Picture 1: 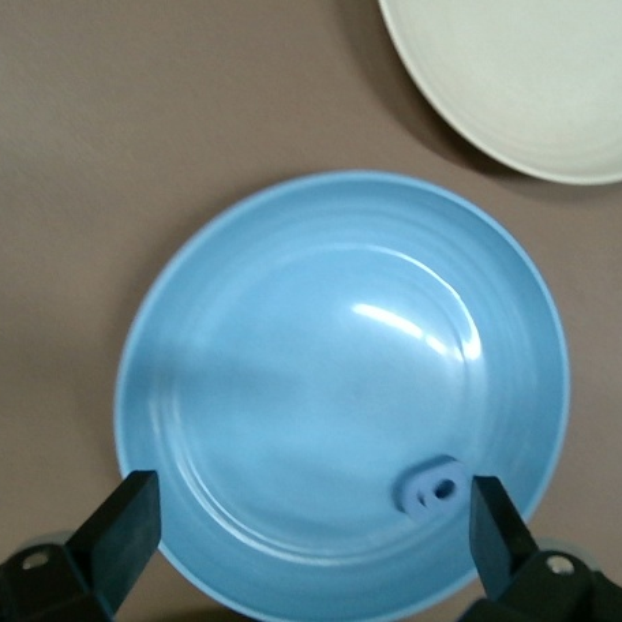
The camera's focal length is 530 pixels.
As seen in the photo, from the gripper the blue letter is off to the right.
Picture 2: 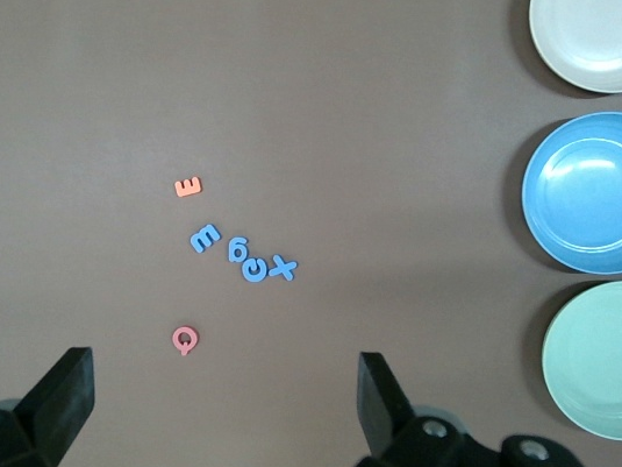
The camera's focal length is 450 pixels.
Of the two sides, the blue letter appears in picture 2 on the left.
